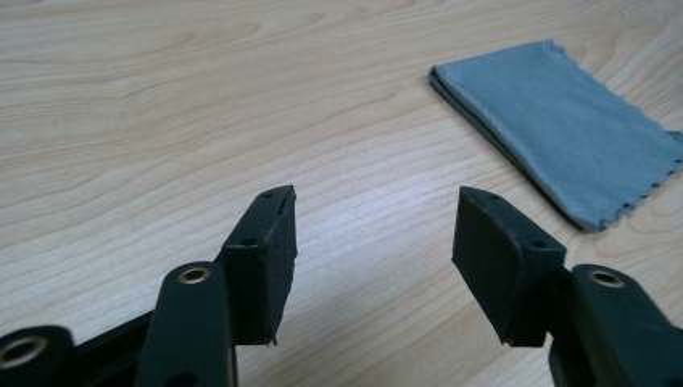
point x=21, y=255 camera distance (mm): 126
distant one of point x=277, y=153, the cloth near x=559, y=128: cloth near x=559, y=128
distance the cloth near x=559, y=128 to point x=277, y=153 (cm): 16.7
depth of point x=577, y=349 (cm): 6.1
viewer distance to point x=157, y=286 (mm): 126
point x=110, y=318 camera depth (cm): 11.8
